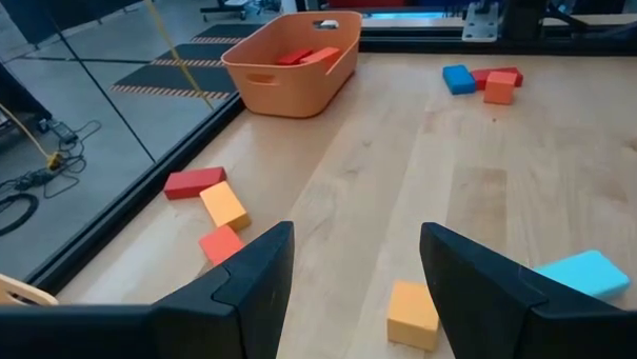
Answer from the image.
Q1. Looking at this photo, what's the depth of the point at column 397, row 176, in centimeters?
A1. About 34 cm.

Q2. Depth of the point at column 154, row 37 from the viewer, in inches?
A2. It's 150 in away.

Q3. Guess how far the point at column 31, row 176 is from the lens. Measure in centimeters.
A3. It's 200 cm away.

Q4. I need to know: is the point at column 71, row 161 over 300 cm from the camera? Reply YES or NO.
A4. NO.

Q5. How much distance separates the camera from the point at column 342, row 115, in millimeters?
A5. Approximately 449 mm.

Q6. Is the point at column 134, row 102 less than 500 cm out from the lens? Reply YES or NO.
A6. YES.

